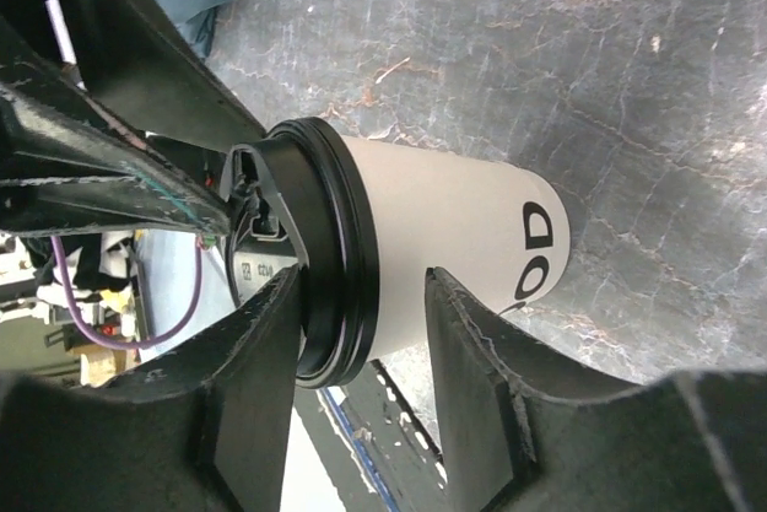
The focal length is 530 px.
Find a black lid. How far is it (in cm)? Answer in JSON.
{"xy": [290, 186], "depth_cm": 14.8}
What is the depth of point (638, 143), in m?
0.190
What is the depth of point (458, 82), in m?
0.265
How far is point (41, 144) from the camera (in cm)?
16.6
